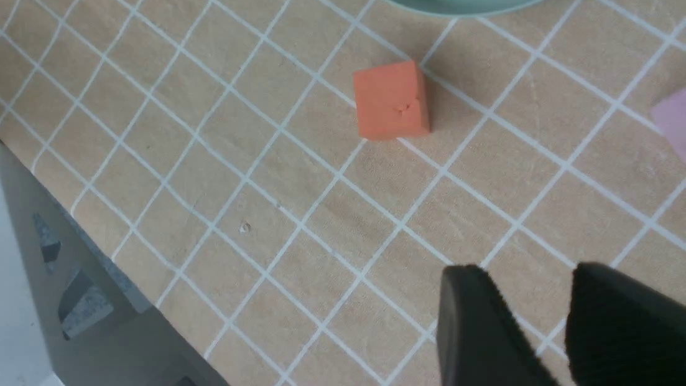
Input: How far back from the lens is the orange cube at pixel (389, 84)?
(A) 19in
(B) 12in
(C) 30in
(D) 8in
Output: B
